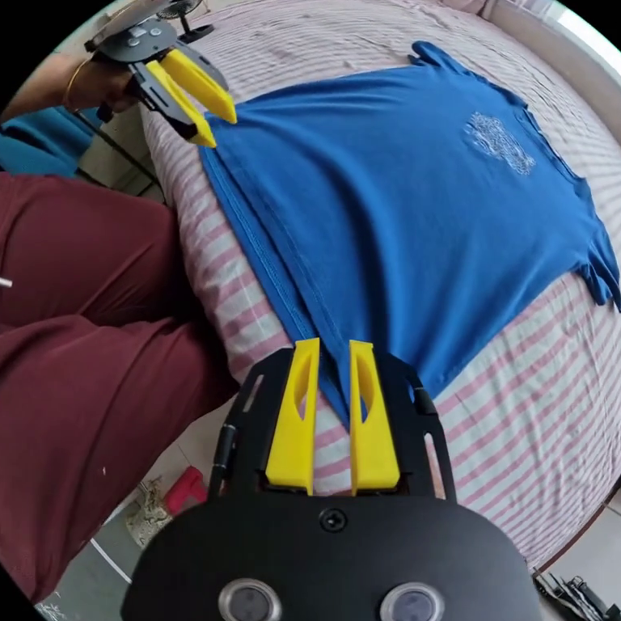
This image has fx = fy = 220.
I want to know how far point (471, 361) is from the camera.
Approximately 22.6 cm.
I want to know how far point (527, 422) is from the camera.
Approximately 19.7 cm.
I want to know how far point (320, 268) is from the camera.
Approximately 24.5 cm.
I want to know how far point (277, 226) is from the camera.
Approximately 25.6 cm.
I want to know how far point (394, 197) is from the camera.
Approximately 25.3 cm.
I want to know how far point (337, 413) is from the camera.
Approximately 21.9 cm.
